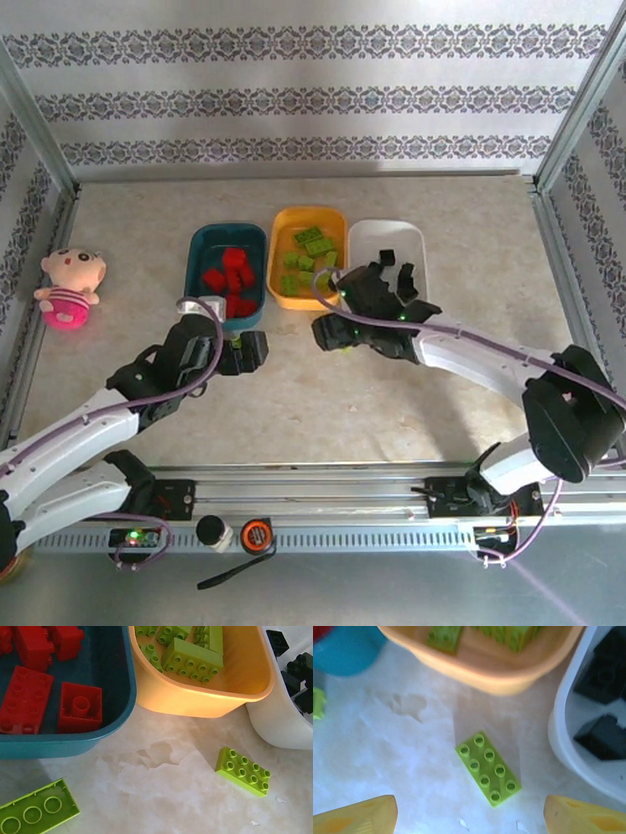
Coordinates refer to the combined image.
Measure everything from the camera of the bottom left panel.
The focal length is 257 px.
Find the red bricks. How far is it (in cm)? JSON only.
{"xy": [24, 699], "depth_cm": 20.6}
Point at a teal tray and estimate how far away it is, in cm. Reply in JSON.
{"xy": [31, 746], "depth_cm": 16.2}
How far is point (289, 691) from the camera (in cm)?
33.8
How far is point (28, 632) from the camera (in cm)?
21.4
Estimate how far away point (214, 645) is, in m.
0.30
